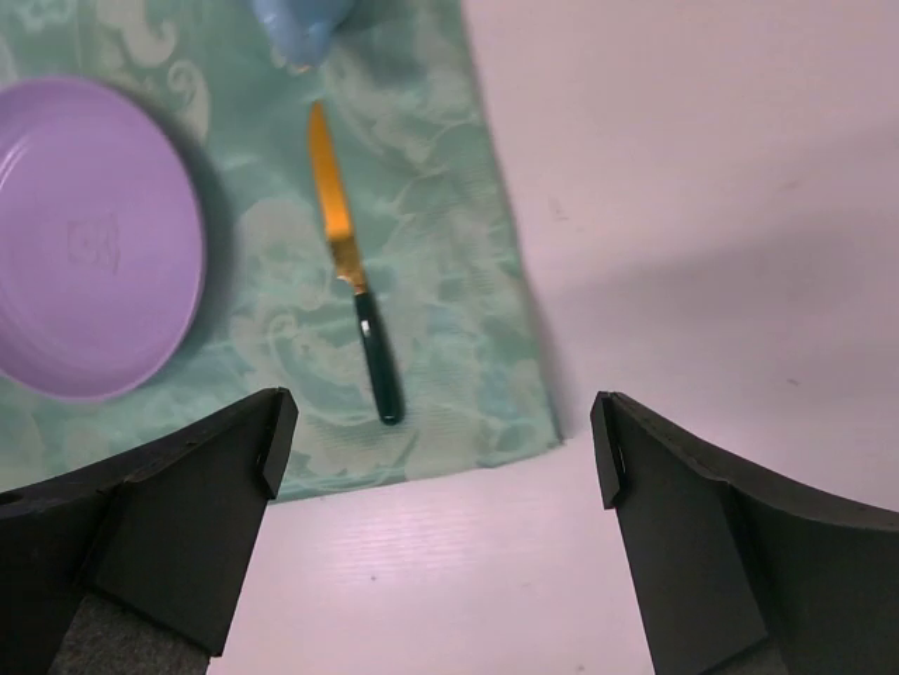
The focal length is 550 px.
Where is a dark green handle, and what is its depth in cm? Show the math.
Location: (385, 386)
Edge pixels: (362, 292), (395, 423)
Size in the image = √((395 − 362)² + (423 − 292)²) = 135 px
Real size ≈ 8.0 cm
Depth = focal length × real size / size in the image = 550 × 8.0 / 135 = 32.6 cm
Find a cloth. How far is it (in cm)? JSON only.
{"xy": [198, 62], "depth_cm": 33.0}
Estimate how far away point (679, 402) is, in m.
0.308
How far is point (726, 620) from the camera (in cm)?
7.9
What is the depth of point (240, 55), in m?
0.326
